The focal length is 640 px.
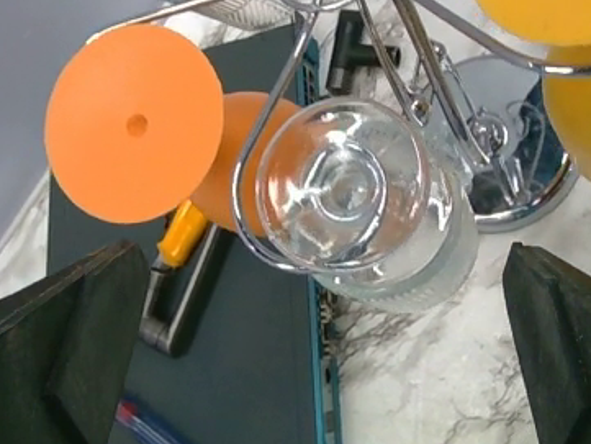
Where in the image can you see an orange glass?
(135,122)

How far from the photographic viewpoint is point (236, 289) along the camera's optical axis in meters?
0.558

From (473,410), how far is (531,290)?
1.303ft

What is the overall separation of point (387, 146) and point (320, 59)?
423mm

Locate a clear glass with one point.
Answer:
(356,203)

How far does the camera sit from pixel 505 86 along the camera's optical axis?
1.658 ft

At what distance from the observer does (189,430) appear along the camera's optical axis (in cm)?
55.9

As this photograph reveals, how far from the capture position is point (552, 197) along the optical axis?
0.481 meters

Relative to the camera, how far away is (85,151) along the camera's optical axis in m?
0.253

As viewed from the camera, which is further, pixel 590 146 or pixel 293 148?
pixel 590 146

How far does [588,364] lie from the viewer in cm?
10.2

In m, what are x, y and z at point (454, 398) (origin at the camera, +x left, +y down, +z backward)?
(-0.125, 0.139, -0.505)

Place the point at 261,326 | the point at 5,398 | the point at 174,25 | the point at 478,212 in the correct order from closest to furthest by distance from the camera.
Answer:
1. the point at 5,398
2. the point at 478,212
3. the point at 261,326
4. the point at 174,25

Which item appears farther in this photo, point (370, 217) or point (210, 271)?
point (210, 271)

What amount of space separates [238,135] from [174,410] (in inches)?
15.25

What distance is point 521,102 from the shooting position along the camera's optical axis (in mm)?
496

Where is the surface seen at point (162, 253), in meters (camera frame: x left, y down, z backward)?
(0.115, 0.026, -0.577)

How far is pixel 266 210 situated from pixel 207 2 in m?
0.103

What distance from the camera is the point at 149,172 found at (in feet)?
0.795
